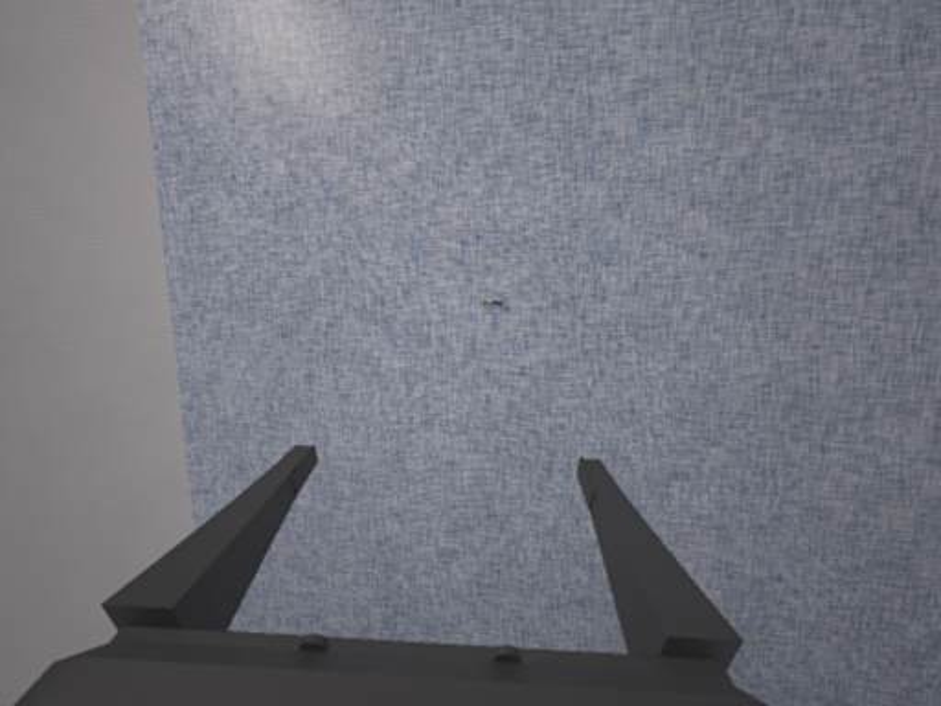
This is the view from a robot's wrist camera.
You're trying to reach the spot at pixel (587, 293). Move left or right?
right
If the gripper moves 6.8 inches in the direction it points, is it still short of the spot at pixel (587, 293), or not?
yep
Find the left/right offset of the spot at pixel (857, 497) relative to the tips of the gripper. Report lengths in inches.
right: 14.4
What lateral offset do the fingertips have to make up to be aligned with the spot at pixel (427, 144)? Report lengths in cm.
left: 4.5
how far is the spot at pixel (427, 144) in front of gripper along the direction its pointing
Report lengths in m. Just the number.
0.297
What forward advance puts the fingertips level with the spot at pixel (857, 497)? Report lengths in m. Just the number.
0.159
